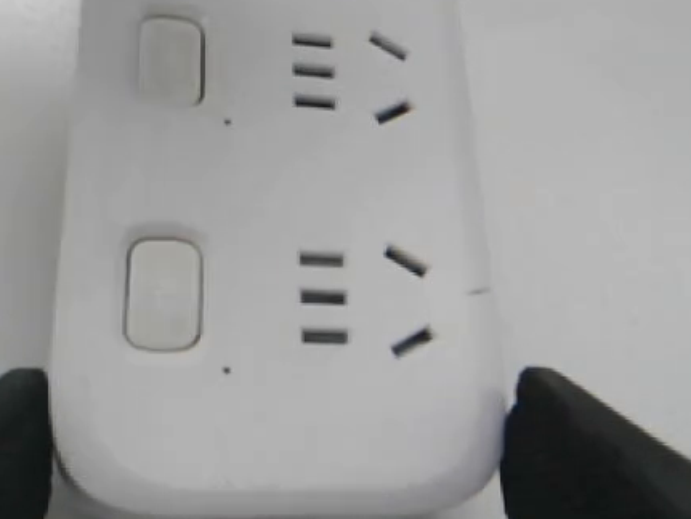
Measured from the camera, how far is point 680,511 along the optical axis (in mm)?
81

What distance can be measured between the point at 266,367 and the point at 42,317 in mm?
54

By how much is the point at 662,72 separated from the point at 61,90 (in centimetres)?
14.0

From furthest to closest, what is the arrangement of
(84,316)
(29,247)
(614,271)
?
(614,271), (29,247), (84,316)

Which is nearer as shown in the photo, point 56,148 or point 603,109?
point 56,148

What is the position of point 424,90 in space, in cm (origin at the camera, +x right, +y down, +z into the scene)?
(1.2, -2.7, 12.7)

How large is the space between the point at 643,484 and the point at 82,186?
79 millimetres

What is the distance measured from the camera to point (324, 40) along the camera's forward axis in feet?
0.414

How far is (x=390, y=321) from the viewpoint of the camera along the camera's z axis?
0.369 feet

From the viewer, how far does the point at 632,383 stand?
0.166m

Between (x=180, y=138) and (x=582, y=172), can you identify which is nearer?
(x=180, y=138)

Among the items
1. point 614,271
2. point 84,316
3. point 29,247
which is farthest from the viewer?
point 614,271

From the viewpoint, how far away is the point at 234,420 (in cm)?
10.3

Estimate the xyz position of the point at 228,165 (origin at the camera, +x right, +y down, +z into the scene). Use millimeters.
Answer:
(-17, -14, 114)

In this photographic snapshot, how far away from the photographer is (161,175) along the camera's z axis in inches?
4.38

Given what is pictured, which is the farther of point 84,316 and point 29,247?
point 29,247

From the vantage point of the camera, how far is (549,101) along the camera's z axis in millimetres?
186

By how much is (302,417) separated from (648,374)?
0.091m

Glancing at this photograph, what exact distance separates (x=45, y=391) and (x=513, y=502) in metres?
0.069

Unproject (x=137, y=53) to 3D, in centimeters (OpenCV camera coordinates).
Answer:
(-3.2, -3.1, 11.7)

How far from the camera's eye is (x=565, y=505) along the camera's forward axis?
10.3 centimetres

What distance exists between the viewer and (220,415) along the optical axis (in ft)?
0.338
